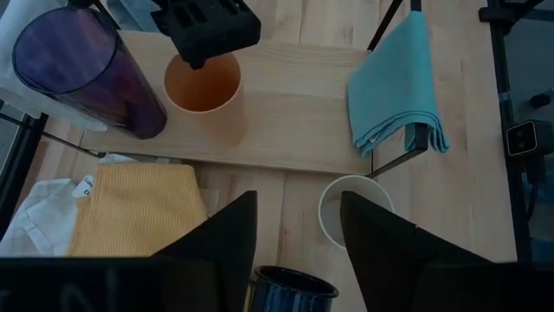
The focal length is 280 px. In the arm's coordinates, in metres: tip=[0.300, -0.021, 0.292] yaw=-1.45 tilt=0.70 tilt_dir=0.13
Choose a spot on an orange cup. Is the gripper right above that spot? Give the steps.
Orange cup: pixel (204, 91)
Spot straight below the gripper: (288, 246)
Gap right in the image ≈ -0.097 m
Gap up in the image ≈ 0.163 m
Image right, in the arm's axes = (cos(yaw), sin(yaw)) = (cos(-1.45), sin(-1.45)) = (0.121, -0.993)
Image up, in the arm's axes = (-sin(yaw), cos(yaw)) = (0.993, 0.121)
Move = gap right × image right + gap up × image up = -0.097 × (0.121, -0.993) + 0.163 × (0.993, 0.121) = (0.150, 0.116) m
Goal = tip + move = (0.300, -0.021) + (0.150, 0.116) = (0.450, 0.095) m
Length of the move = √(0.150² + 0.116²) = 0.190 m
Lined up (within 0.02 m)? 0.190 ≥ 0.02, so no
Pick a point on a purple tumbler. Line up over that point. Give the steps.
Purple tumbler: pixel (75, 65)
Spot straight below the gripper: (288, 246)
Gap right in the image ≈ -0.223 m
Gap up in the image ≈ 0.170 m
Image right, in the arm's axes = (cos(yaw), sin(yaw)) = (cos(-1.45), sin(-1.45)) = (0.121, -0.993)
Image up, in the arm's axes = (-sin(yaw), cos(yaw)) = (0.993, 0.121)
Move = gap right × image right + gap up × image up = -0.223 × (0.121, -0.993) + 0.170 × (0.993, 0.121) = (0.142, 0.242) m
Goal = tip + move = (0.300, -0.021) + (0.142, 0.242) = (0.442, 0.221) m
Length of the move = √(0.142² + 0.242²) = 0.281 m
Lined up to begin with (within 0.02 m)? 0.281 ≥ 0.02, so no
